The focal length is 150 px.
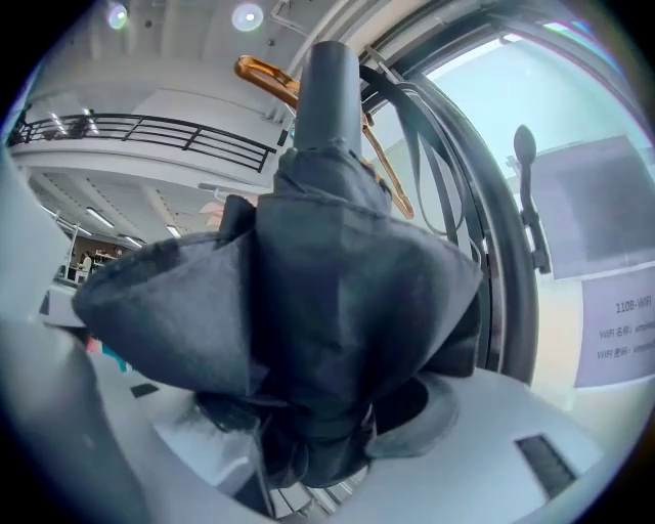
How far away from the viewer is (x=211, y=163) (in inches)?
61.88

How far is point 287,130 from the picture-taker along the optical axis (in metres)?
1.326

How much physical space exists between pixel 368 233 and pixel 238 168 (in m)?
2.467

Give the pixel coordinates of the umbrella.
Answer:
[328,297]

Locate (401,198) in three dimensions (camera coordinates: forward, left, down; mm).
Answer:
(301, -159, -145)

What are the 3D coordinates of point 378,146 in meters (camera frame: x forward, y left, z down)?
(0.241, -0.094, -0.222)

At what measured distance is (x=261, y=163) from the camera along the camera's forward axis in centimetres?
213.1

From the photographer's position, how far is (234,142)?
6.235ft

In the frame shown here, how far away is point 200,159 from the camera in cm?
150.3

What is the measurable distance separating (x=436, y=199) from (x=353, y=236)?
19.81 inches

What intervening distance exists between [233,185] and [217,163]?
7.311ft

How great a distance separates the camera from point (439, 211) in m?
0.378

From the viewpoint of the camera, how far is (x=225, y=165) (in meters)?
1.671

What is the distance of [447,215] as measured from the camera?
0.959ft
